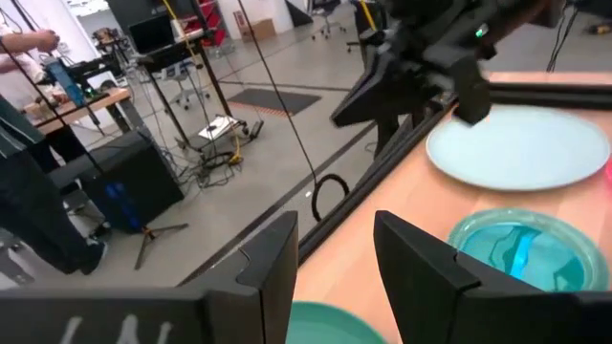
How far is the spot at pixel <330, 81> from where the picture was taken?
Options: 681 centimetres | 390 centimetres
390 centimetres

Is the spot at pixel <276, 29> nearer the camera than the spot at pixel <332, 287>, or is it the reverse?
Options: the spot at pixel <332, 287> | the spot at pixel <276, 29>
the spot at pixel <332, 287>

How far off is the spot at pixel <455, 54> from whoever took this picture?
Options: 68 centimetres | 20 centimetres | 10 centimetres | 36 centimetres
20 centimetres

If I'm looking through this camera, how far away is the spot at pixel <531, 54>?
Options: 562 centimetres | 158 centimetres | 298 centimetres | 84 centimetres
298 centimetres

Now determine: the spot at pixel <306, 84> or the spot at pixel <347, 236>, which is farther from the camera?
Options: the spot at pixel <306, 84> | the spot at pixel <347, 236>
the spot at pixel <306, 84>

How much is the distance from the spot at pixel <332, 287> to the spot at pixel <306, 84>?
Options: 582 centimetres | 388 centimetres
388 centimetres

